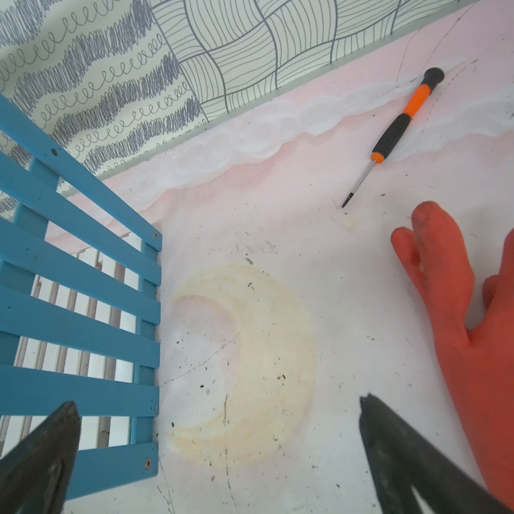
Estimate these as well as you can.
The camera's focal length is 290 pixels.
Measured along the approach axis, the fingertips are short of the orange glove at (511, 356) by 4.9 cm.
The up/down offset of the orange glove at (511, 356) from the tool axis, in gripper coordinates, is 2.3 cm down.
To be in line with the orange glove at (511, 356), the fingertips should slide 15.1 cm to the right.
